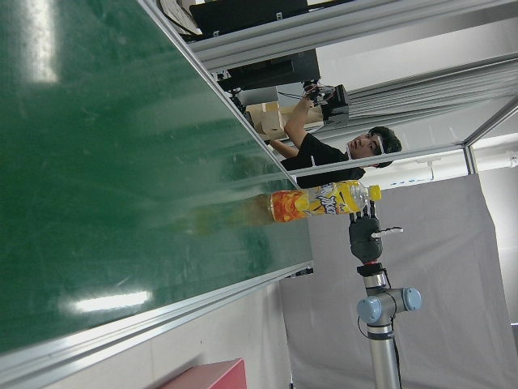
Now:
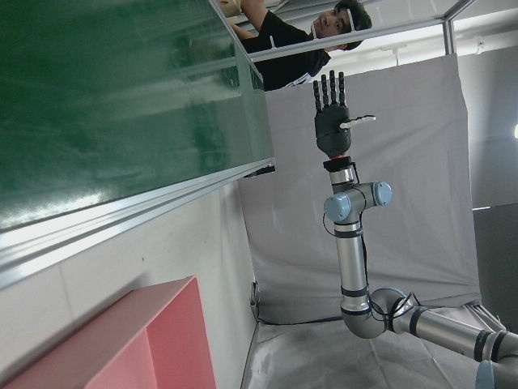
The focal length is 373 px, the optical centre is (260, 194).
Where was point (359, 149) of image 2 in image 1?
[392, 256]
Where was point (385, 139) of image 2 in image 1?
[417, 248]
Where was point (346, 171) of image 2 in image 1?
[378, 276]
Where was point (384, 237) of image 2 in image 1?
[421, 344]
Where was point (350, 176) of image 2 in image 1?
[382, 281]
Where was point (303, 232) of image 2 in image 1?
[340, 334]
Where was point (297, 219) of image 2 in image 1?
[334, 320]
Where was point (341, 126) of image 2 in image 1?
[372, 236]
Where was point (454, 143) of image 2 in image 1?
[484, 253]
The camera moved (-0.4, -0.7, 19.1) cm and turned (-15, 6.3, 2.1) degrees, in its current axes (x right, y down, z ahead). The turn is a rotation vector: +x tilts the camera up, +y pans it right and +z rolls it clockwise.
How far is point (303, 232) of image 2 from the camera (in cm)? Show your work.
In image 1: (340, 334)
Lens distortion: small
With the camera's turn undone = (340, 334) rotated by (15, -6.3, -2.1) degrees = (297, 227)
Shift in x = 297 - 303 = -6 px, too small to triangulate
Depth ~ 163.3 cm
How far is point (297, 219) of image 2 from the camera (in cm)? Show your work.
In image 1: (334, 320)
Lens distortion: small
With the camera's turn undone = (334, 320) rotated by (15, -6.3, -2.1) degrees = (292, 215)
Shift in x = 292 - 297 = -5 px, too small to triangulate
Depth ~ 163.4 cm
